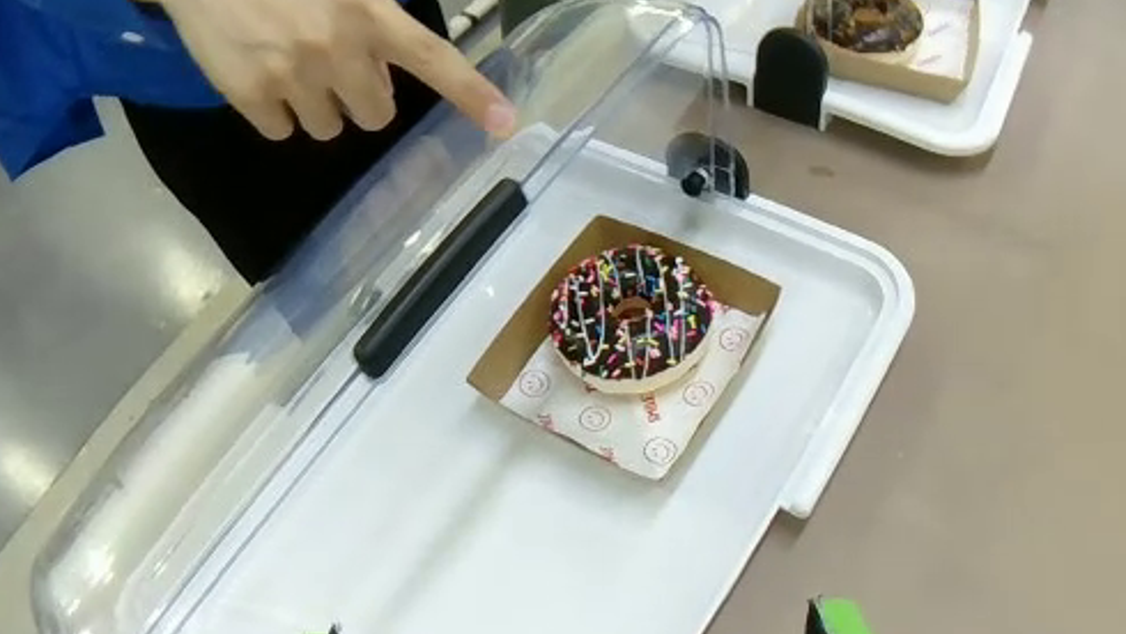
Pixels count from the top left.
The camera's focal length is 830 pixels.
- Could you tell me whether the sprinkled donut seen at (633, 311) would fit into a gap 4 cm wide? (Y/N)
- N
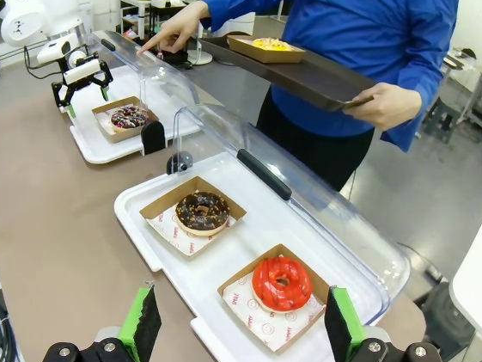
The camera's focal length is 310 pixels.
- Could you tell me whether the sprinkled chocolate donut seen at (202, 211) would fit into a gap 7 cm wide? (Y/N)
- N
